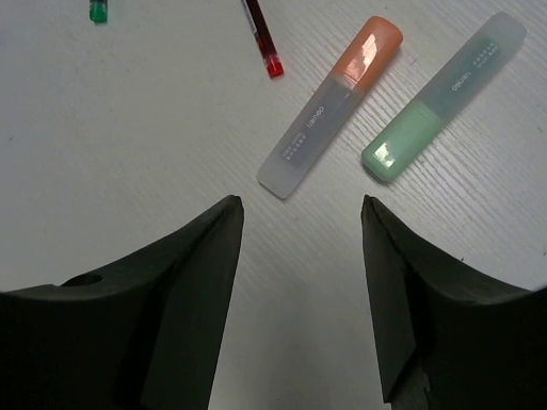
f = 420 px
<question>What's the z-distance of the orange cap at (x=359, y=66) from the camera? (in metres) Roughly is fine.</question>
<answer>0.24 metres</answer>
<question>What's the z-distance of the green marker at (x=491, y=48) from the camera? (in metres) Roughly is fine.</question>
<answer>0.23 metres</answer>
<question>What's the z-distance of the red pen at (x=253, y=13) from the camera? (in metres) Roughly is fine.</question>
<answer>0.26 metres</answer>
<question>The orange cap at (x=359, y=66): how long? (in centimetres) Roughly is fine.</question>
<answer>4 centimetres</answer>
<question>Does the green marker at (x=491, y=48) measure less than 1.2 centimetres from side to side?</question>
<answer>no</answer>
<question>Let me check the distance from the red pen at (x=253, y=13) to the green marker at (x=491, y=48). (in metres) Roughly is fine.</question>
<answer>0.14 metres</answer>
